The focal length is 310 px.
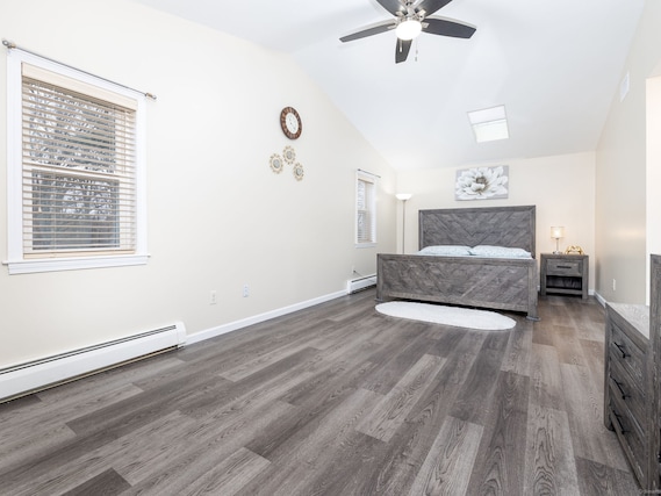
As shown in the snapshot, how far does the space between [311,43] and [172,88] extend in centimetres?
171

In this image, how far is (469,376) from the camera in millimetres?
2148

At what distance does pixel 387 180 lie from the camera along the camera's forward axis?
6249 mm

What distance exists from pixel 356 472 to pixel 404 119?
15.4 ft

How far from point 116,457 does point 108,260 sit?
143 centimetres

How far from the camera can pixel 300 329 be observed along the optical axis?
127 inches

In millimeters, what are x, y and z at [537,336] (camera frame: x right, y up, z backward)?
(1964, -839, -3008)

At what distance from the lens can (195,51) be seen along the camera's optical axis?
9.27 feet

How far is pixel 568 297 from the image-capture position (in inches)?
189

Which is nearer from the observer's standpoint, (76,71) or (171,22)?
(76,71)

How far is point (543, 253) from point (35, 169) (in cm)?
605

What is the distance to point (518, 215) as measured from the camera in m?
5.36

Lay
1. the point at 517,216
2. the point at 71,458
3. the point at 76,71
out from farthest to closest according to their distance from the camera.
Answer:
the point at 517,216, the point at 76,71, the point at 71,458

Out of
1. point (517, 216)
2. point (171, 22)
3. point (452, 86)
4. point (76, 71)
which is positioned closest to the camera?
point (76, 71)

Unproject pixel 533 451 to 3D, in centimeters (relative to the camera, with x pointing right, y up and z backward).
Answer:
(90, -90, -141)

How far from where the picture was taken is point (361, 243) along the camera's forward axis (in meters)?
5.47

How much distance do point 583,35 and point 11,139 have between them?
4.79 m

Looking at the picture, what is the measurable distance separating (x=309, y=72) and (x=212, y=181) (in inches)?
86.1

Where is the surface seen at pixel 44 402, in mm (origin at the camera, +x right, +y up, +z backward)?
(-1683, -910, -1835)

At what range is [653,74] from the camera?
2.46m

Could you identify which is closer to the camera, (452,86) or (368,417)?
(368,417)

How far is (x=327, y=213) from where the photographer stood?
454 cm

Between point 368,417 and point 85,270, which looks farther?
point 85,270
